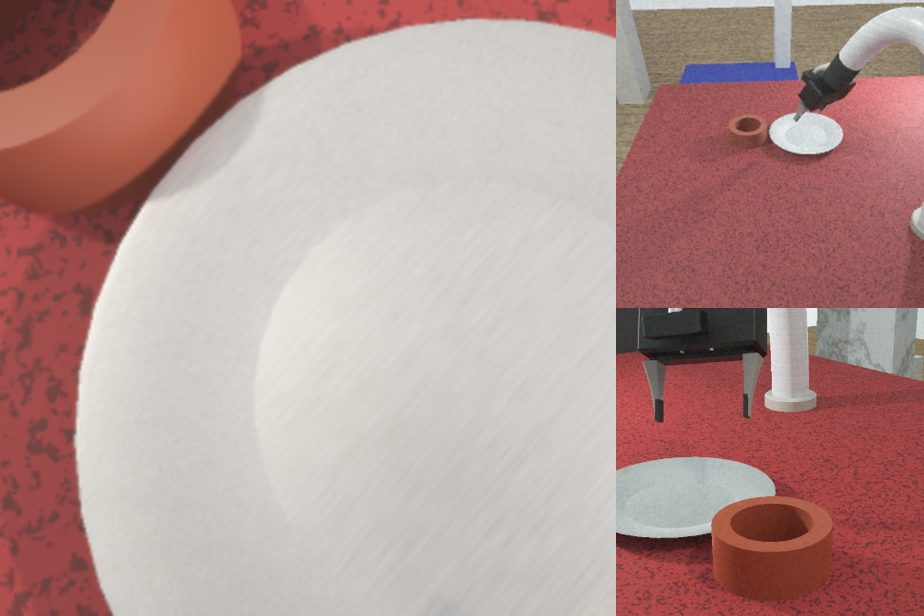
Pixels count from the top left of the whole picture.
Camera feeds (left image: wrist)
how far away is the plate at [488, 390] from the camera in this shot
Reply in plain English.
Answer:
Estimated at 6.9 inches.
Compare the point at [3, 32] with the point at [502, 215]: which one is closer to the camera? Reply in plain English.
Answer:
The point at [502, 215] is closer to the camera.
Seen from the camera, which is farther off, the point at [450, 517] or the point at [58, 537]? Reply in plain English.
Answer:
My answer is the point at [58, 537].
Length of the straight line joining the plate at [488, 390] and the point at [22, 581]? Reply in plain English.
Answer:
Close to 5.7 inches.
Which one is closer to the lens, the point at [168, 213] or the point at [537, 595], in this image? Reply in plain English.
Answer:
The point at [537, 595], I think.
